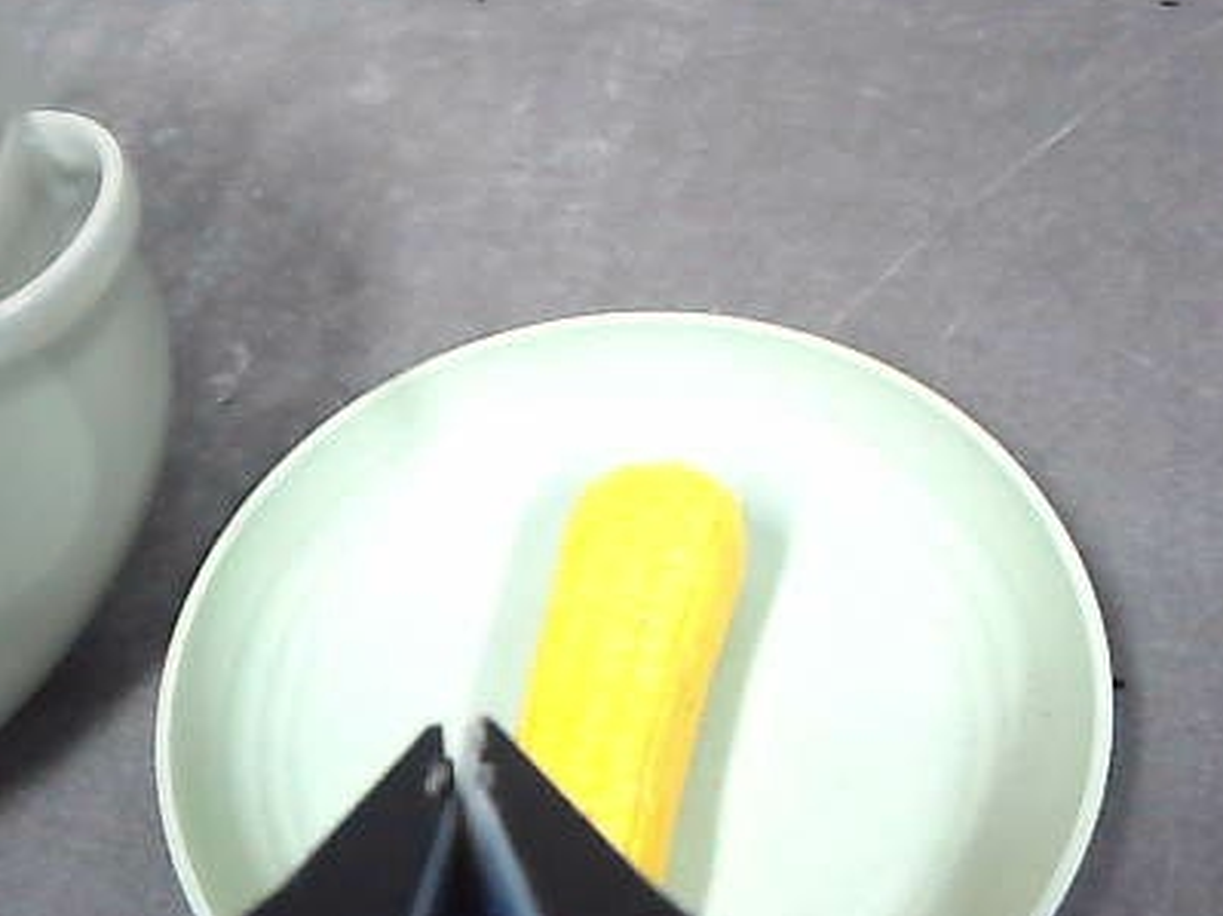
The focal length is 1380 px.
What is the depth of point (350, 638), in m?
0.336
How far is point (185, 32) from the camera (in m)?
0.530
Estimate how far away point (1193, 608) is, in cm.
30.5
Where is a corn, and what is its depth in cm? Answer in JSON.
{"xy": [654, 543], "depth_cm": 29.3}
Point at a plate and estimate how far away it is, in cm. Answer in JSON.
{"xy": [905, 742], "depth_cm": 29.4}
